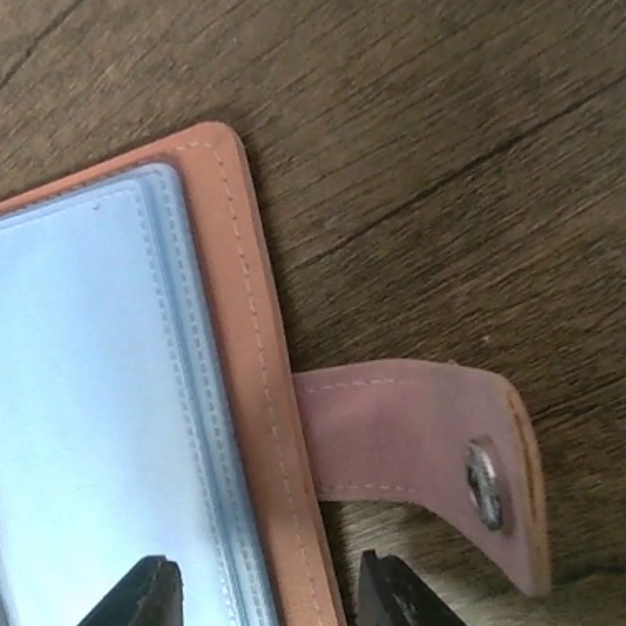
(1) If the camera had to face the card holder located at 60,352 squarely, which way would it rotate, right or left?
Solution: left
(2) Seen through the front of a slide of this image, which side holds the card holder located at 60,352, left or right?
Solution: left
